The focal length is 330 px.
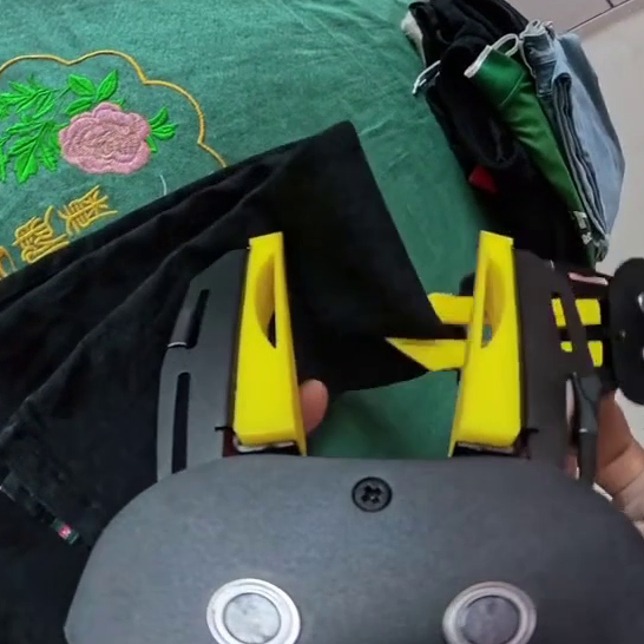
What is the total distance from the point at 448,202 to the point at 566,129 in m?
0.25

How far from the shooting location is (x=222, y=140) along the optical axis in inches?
11.32

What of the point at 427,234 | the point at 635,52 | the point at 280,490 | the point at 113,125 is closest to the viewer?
the point at 280,490

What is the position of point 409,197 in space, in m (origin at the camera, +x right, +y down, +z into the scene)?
(0.123, -0.174, 0.435)

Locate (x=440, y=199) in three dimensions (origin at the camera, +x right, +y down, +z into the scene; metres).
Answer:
(0.188, -0.190, 0.479)

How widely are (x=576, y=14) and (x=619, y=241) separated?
186.3 centimetres

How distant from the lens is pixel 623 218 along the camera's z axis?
1.83 meters

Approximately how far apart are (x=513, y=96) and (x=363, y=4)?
35.2cm

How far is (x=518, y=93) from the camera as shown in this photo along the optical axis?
382 millimetres

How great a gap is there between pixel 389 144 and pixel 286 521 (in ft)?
1.58

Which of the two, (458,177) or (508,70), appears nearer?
(508,70)

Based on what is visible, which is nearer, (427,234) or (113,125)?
(113,125)

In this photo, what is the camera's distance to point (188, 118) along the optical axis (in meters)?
0.27

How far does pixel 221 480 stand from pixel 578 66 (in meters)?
0.81

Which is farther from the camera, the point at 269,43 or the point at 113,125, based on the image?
the point at 269,43

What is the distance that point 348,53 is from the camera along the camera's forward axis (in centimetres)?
39.8

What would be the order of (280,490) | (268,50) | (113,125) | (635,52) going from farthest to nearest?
(635,52)
(268,50)
(113,125)
(280,490)

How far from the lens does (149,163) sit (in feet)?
0.82

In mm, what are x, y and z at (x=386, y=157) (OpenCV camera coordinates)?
(86, -227, 417)

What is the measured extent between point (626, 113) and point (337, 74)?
2.60 metres

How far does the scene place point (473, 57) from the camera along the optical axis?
374mm

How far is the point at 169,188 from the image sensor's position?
260 mm

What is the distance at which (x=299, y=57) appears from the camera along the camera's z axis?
0.34 m
